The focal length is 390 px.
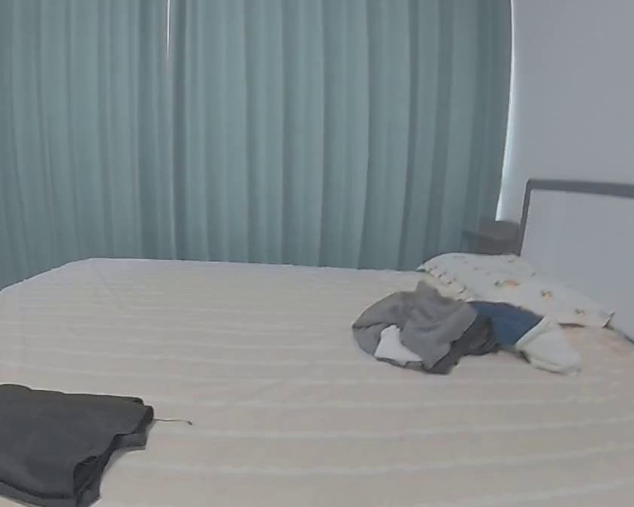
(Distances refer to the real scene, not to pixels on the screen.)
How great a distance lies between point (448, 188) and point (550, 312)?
1074 millimetres

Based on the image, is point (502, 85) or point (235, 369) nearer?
point (235, 369)

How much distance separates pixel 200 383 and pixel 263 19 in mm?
1849

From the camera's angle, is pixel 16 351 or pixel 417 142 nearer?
pixel 16 351

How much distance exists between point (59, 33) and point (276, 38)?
1.179 metres

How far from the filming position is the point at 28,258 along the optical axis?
1964 mm

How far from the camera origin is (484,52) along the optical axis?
1906 millimetres

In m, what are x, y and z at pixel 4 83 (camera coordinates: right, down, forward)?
(-1.713, -1.103, 1.797)

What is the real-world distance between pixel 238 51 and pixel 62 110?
38.95 inches

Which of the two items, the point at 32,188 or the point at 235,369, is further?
the point at 32,188

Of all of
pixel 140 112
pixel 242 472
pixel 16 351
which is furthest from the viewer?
pixel 140 112

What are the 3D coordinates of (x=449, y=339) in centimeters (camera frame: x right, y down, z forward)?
(27.1, 16.2, 77.1)

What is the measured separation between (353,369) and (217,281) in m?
0.762

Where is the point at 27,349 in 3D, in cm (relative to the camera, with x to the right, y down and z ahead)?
(-59.8, 17.5, 65.1)

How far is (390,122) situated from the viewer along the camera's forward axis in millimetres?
1947

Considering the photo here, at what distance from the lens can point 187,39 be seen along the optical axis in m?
1.839

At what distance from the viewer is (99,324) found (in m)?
0.833

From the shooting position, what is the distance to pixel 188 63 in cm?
186.1

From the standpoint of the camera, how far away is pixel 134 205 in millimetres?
1953

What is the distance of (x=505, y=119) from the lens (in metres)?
1.966

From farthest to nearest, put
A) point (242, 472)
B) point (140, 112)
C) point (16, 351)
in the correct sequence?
point (140, 112), point (16, 351), point (242, 472)

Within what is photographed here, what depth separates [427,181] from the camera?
2.026 metres

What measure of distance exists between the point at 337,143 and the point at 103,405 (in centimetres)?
171.3
